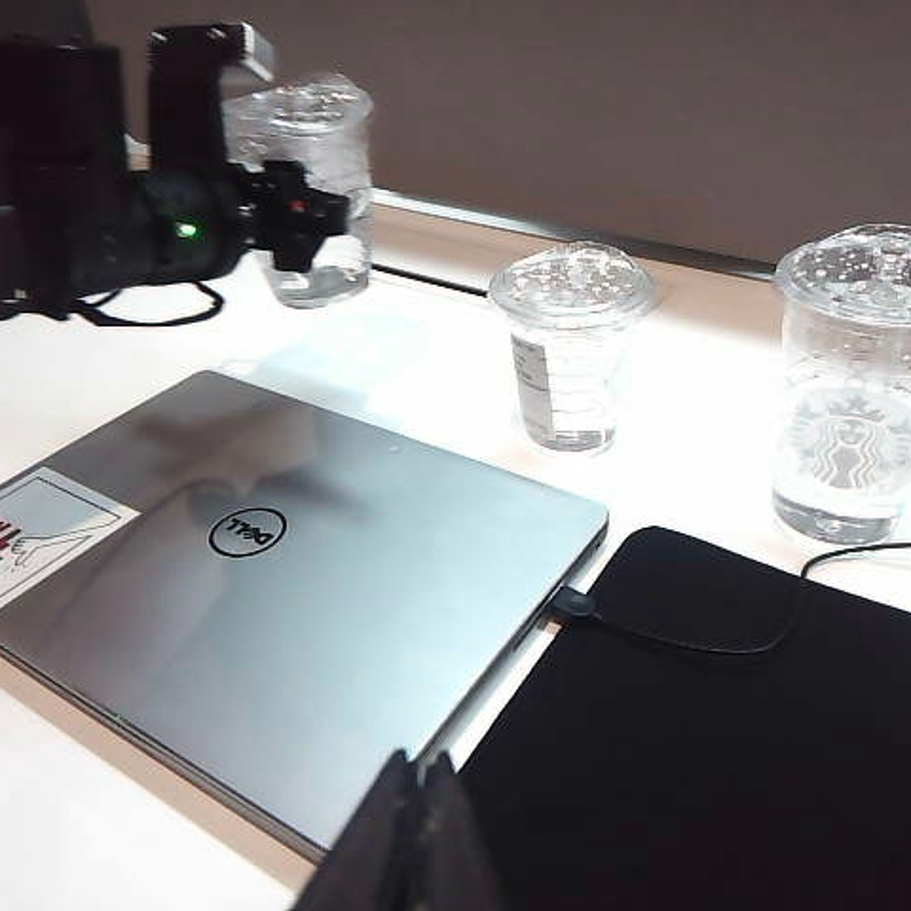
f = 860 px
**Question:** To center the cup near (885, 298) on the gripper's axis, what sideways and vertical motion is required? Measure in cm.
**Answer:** 17.2 cm right / 6.2 cm down

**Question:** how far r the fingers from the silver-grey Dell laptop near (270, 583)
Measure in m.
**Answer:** 0.353 m

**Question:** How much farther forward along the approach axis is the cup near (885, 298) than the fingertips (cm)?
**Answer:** 30.7 cm

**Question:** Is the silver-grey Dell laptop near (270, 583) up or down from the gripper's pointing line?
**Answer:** down

